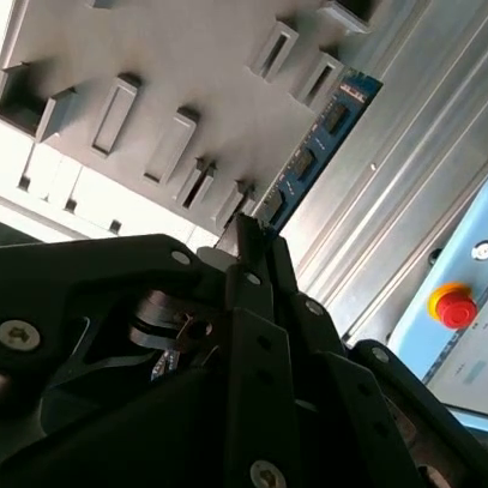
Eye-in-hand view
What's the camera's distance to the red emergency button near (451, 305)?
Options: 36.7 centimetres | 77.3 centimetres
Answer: 36.7 centimetres
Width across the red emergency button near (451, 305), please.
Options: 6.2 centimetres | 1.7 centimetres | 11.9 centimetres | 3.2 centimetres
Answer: 3.2 centimetres
